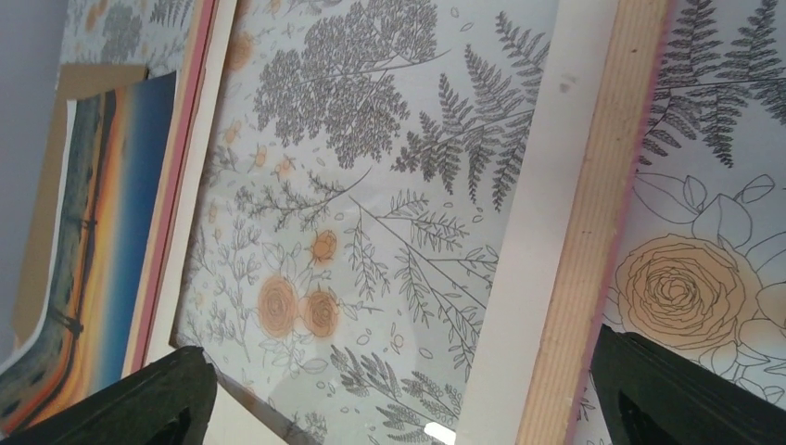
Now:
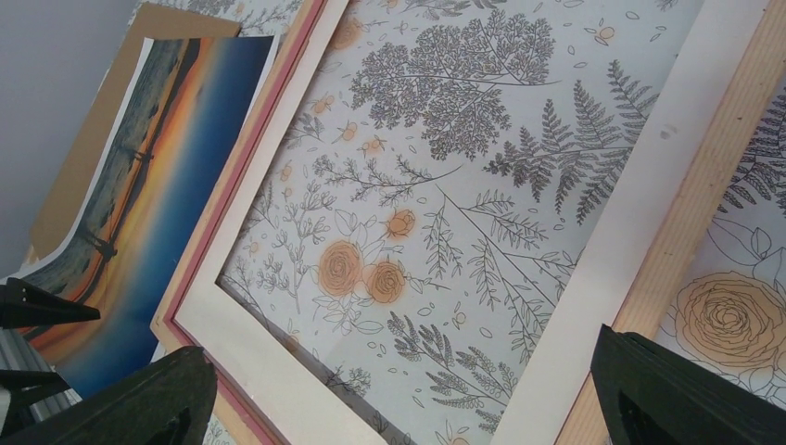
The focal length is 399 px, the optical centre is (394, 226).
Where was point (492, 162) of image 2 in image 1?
[399, 159]
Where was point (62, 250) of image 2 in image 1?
[38, 335]
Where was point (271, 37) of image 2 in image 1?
[174, 72]
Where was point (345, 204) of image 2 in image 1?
[270, 236]
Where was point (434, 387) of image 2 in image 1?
[387, 423]
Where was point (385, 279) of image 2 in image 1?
[320, 310]
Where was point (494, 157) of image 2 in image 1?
[399, 152]
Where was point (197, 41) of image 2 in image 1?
[113, 93]
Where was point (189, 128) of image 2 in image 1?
[122, 185]
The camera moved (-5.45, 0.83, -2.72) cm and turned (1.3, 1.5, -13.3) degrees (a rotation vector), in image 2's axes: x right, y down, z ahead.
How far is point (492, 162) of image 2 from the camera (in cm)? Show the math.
Match in image 1: (399, 159)
Lens distortion: small
Without the rotation = (399, 159) rotated by (-1.3, -1.5, 13.3) degrees = (403, 170)
Parallax in x = 403 - 492 = -89 px
Pixels from centre = 403 - 394 = 9 px
Depth = (focal length * move right - pixels from centre * move ahead) / parallax = (399 * (-5.45) - 9 * (-2.72)) / (-89) = (-2174.55 - (-24.48)) / (-89) = -2150.07 / (-89) = 24.2 cm
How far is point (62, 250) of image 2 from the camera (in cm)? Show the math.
Match in image 1: (38, 335)
Lens distortion: small
Without the rotation = (38, 335) rotated by (-1.3, -1.5, 13.3) degrees = (0, 259)
Parallax in x = 0 - 62 = -62 px
Pixels from centre = 0 - 394 = -394 px
Depth = (focal length * move right - pixels from centre * move ahead) / parallax = (399 * (-5.45) - (-394) * (-2.72)) / (-62) = (-2174.55 - 1071.68) / (-62) = -3246.23 / (-62) = 52.4 cm
